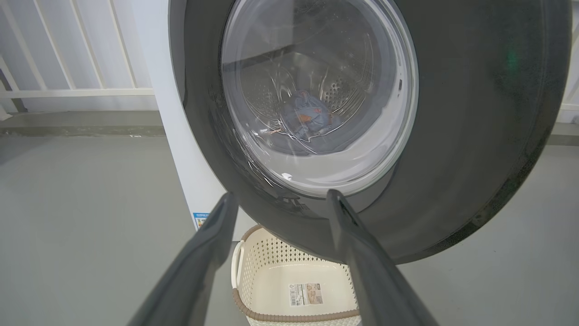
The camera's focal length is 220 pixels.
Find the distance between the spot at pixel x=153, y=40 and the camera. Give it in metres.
Around 0.350 m
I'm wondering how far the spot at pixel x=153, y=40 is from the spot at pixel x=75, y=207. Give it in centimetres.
Around 70.5 cm
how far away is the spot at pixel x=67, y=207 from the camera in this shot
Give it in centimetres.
Around 70.9 cm
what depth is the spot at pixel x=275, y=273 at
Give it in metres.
Around 0.553 m
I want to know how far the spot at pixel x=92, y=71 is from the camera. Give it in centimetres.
Around 101.6 cm
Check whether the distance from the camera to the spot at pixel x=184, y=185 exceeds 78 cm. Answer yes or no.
No
